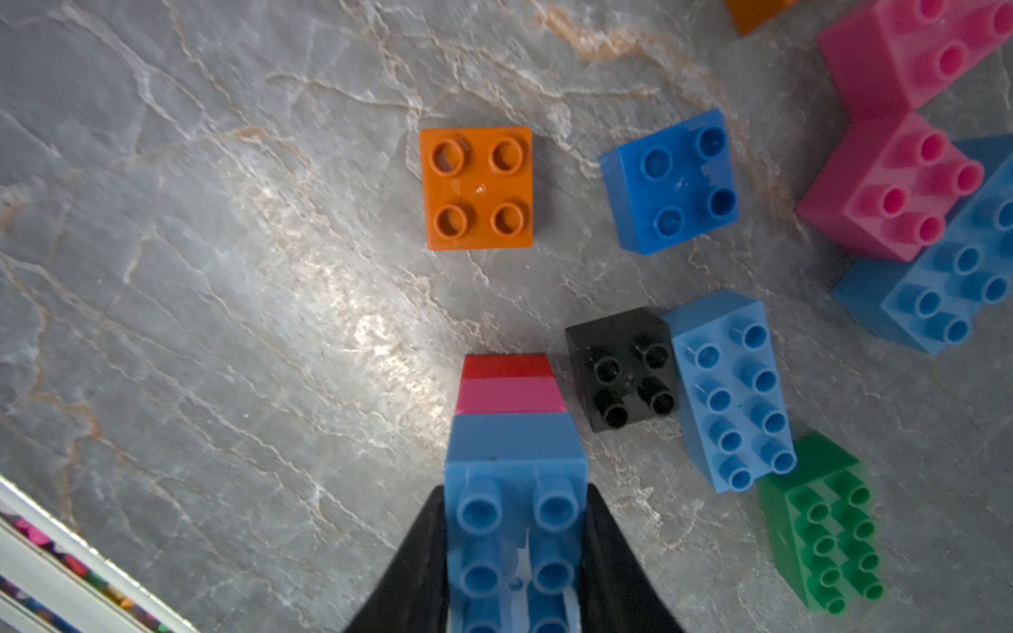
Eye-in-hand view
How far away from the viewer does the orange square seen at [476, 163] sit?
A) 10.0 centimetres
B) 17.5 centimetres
A
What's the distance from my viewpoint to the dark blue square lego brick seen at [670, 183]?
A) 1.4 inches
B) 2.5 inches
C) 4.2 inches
C
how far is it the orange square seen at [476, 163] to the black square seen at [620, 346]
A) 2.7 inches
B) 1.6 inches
A
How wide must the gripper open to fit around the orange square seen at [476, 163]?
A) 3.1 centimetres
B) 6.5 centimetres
A
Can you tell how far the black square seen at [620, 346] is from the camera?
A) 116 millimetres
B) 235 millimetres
A
